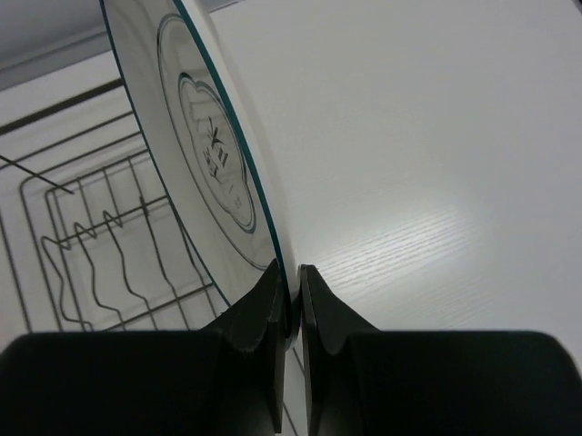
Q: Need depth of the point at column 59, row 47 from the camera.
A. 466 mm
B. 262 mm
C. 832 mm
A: A.
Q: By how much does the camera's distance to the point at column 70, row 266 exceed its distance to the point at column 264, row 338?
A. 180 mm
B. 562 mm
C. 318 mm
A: C.
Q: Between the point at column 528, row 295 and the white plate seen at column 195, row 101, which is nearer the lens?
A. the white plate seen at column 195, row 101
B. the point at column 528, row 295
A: A.
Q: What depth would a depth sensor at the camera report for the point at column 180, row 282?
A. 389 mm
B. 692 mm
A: A.
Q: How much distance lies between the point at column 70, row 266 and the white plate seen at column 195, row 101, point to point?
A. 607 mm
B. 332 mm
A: B.
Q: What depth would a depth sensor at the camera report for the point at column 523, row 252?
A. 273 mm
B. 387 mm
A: B.
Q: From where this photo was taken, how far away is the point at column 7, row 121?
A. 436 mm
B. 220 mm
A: A.
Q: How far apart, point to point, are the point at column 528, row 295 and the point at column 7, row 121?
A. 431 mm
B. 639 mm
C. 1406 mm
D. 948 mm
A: B.
